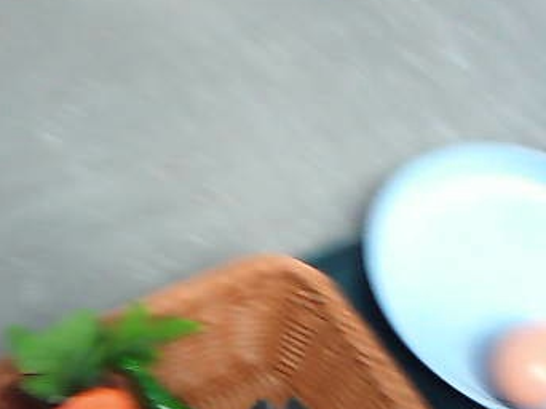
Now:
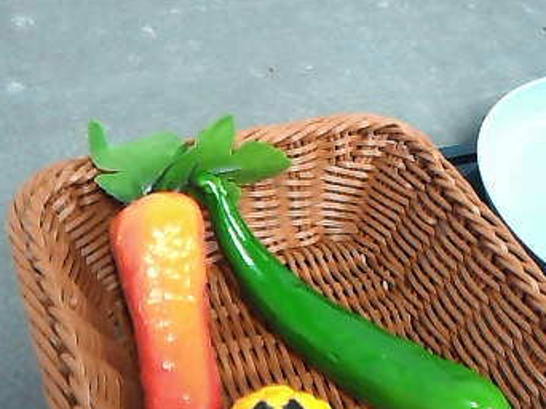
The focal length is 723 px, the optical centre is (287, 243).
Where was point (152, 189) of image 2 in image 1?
[76, 387]
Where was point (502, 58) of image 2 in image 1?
[389, 121]
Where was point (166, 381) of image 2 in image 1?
out of view
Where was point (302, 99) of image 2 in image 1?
[206, 199]
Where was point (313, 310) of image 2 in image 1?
out of view
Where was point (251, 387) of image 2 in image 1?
out of view
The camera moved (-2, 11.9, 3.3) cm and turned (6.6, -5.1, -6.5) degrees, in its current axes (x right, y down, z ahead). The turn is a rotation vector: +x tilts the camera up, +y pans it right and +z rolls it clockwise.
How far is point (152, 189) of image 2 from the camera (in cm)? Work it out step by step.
In image 1: (76, 387)
Lens distortion: small
Corrected for the turn = (76, 387) rotated by (-6.6, 5.1, 6.5) degrees = (120, 450)
Disparity in y = 450 - 189 = 261 px
Pixels from centre = 450 - 243 = 207 px
Depth = (focal length * move down - pixels from centre * move ahead) / disparity = (723 * 11.9 - 207 * 3.3) / 261 = (8603.7 - 683.1) / 261 = 7920.6 / 261 = 30.3 cm
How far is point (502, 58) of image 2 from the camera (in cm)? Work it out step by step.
In image 1: (389, 121)
Lens distortion: small
Corrected for the turn = (389, 121) rotated by (-6.6, 5.1, 6.5) degrees = (463, 220)
Disparity in y = 220 - 58 = 162 px
Pixels from centre = 220 - 243 = -23 px
Depth = (focal length * move down - pixels from centre * move ahead) / disparity = (723 * 11.9 - (-23) * 3.3) / 162 = (8603.7 - (-75.9)) / 162 = 8679.6 / 162 = 53.6 cm
